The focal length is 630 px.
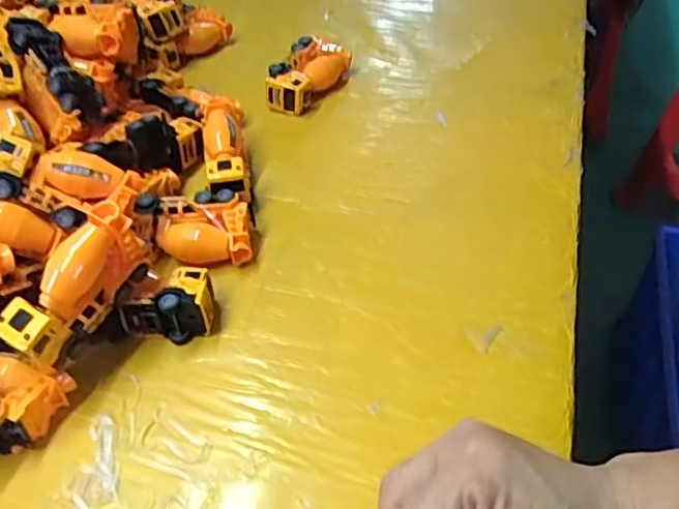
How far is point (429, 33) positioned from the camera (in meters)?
0.763

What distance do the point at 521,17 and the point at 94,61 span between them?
1.655 ft

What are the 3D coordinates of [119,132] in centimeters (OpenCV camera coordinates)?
(-17.9, -9.9, 51.3)

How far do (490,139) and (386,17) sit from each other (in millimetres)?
299

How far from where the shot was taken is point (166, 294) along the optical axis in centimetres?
43.7

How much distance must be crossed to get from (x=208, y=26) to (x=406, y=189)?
13.64 inches

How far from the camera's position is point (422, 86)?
68.1 cm

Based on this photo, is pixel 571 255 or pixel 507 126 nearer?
pixel 571 255

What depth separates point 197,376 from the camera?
432mm

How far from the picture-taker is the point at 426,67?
2.312ft

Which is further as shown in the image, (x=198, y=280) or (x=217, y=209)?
(x=217, y=209)

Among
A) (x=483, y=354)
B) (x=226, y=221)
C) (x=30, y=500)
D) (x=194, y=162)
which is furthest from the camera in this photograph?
(x=194, y=162)

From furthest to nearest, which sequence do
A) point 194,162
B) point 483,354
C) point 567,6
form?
point 567,6 > point 194,162 > point 483,354

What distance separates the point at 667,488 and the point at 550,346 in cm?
13.6

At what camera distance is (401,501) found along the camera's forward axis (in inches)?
12.61

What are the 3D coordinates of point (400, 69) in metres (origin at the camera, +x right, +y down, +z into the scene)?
(0.068, -0.206, 0.705)

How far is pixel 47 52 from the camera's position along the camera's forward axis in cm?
50.9

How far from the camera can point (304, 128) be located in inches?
24.67

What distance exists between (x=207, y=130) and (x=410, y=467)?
0.357 metres

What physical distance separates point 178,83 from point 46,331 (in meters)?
0.343

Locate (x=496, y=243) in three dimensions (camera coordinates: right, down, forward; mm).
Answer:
(127, -9, 513)

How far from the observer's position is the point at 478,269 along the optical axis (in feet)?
1.611

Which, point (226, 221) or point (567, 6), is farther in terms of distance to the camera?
point (567, 6)
